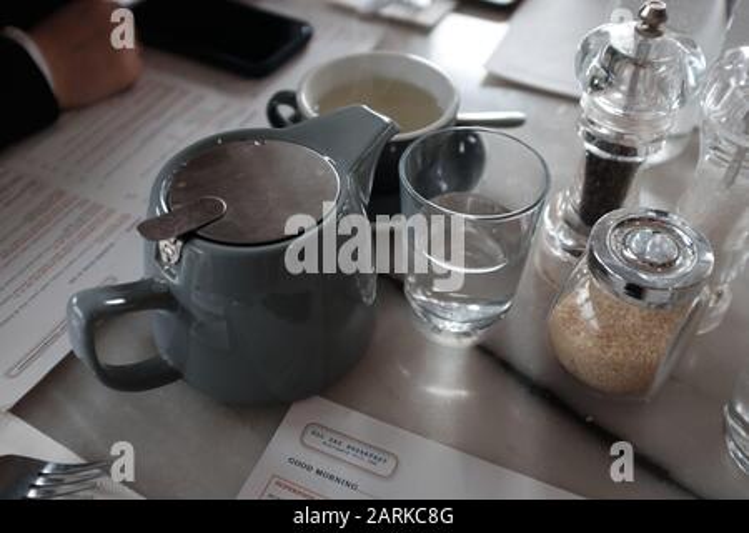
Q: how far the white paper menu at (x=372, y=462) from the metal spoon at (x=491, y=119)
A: The distance of the white paper menu at (x=372, y=462) from the metal spoon at (x=491, y=119) is about 9.2 inches.
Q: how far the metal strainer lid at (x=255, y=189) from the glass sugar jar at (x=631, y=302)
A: The distance of the metal strainer lid at (x=255, y=189) from the glass sugar jar at (x=631, y=302) is about 6.7 inches.
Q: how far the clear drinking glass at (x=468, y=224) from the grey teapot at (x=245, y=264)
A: The distance of the clear drinking glass at (x=468, y=224) from the grey teapot at (x=245, y=264) is about 4.9 inches.
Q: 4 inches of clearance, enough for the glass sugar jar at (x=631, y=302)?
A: Yep.
